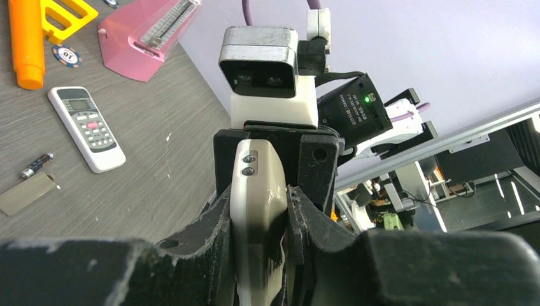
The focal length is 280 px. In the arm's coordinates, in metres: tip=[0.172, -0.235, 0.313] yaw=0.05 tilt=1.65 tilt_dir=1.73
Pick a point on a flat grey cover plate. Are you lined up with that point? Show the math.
Flat grey cover plate: pixel (25, 192)
Going straight down, the gripper lands: below the image
Error right in the image ≈ -0.057 m
Error up in the image ≈ 0.101 m
Image right, in the arm's axes = (cos(yaw), sin(yaw)) = (cos(0.05), sin(0.05)) = (0.999, 0.050)
Image up, in the arm's axes = (-sin(yaw), cos(yaw)) = (-0.050, 0.999)
Move = error right × image right + error up × image up = -0.057 × (0.999, 0.050) + 0.101 × (-0.050, 0.999) = (-0.062, 0.098) m
Target = tip + move = (0.172, -0.235) + (-0.062, 0.098) = (0.110, -0.137) m
Distance to move = √((-0.062)² + 0.098²) = 0.116 m
Lined up (within 0.02 m)? 0.116 ≥ 0.02, so no
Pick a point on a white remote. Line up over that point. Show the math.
White remote: pixel (86, 127)
Going straight down, the gripper lands: below the image
Error right in the image ≈ -0.052 m
Error up in the image ≈ 0.220 m
Image right, in the arm's axes = (cos(yaw), sin(yaw)) = (cos(0.05), sin(0.05)) = (0.999, 0.050)
Image up, in the arm's axes = (-sin(yaw), cos(yaw)) = (-0.050, 0.999)
Move = error right × image right + error up × image up = -0.052 × (0.999, 0.050) + 0.220 × (-0.050, 0.999) = (-0.063, 0.217) m
Target = tip + move = (0.172, -0.235) + (-0.063, 0.217) = (0.109, -0.018) m
Distance to move = √((-0.063)² + 0.217²) = 0.226 m
Lined up to begin with (within 0.02 m)? 0.226 ≥ 0.02, so no
